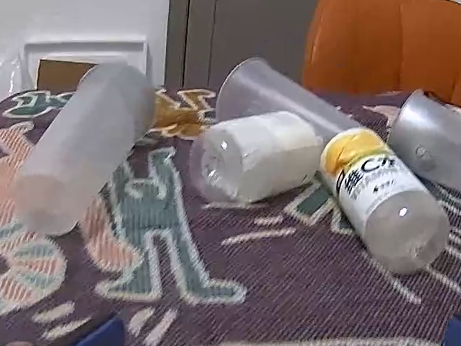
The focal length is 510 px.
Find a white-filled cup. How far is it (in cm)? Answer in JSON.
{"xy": [259, 155], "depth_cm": 39.0}
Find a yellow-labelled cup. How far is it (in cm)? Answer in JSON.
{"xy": [380, 193], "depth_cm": 35.9}
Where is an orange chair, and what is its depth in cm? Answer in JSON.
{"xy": [404, 45], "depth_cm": 101.4}
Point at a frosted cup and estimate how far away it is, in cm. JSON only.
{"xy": [83, 148], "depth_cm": 36.2}
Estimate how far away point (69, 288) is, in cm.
30.0
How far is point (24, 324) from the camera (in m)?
0.26
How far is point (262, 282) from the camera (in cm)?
33.9
